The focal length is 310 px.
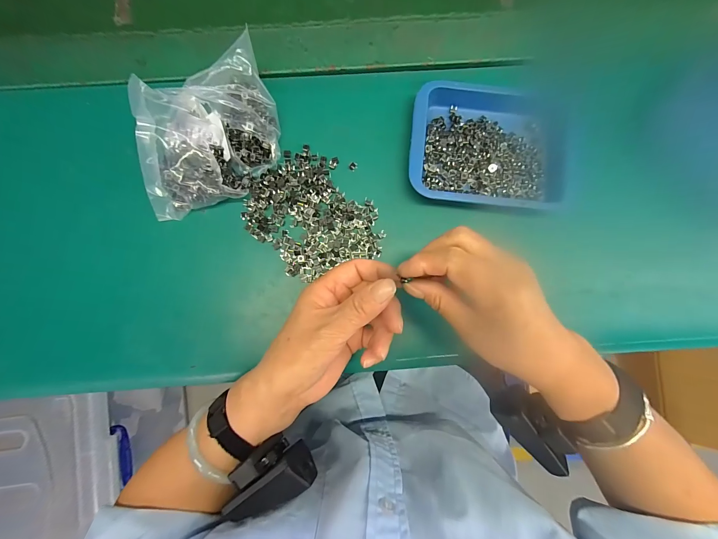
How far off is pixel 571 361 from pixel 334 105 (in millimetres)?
304

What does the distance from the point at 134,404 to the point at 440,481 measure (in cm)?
90.4

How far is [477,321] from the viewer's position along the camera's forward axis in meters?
0.205

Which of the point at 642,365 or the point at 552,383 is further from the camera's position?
the point at 642,365

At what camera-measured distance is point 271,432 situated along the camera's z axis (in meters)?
0.235

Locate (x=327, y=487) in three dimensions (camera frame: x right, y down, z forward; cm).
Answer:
(-2.5, 17.1, 24.2)

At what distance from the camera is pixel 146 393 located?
0.850 meters

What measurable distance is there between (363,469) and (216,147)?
309 millimetres

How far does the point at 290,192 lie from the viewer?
0.301 metres

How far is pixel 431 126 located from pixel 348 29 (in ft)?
0.453

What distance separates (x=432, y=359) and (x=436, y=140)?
0.216 m

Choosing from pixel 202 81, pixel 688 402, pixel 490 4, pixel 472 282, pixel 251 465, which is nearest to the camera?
pixel 472 282

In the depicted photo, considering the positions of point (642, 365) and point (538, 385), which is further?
point (642, 365)

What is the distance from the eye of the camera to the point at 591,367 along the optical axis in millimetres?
209

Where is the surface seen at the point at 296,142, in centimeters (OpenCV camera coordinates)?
(-6.3, -12.8, 31.0)

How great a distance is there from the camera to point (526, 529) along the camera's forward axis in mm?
212

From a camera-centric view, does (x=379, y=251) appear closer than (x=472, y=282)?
No

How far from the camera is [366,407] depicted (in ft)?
1.219

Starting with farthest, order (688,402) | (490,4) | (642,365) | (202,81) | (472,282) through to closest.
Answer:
(642,365)
(688,402)
(490,4)
(202,81)
(472,282)

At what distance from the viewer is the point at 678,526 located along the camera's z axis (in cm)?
20.6

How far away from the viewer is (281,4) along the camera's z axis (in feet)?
1.112

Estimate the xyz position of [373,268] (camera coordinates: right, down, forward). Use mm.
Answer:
(11, -1, 240)

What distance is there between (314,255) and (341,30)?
24.2 cm
